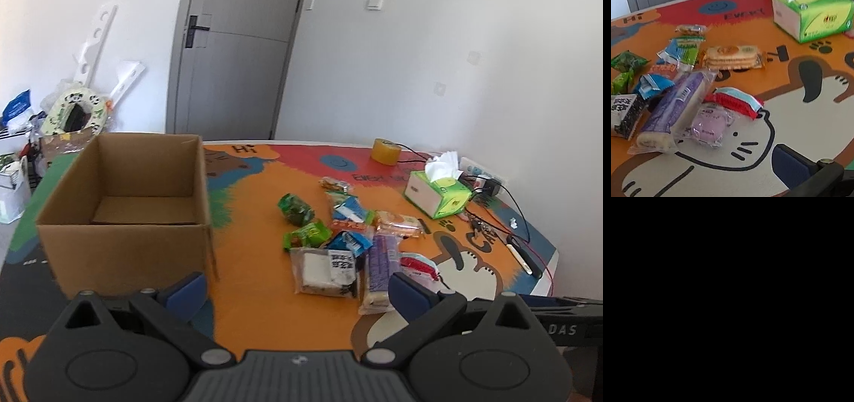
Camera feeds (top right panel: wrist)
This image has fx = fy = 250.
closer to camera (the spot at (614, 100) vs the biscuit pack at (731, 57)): The spot at (614, 100)
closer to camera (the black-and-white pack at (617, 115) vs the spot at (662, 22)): The black-and-white pack at (617, 115)
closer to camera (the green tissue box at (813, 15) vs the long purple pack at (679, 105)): The long purple pack
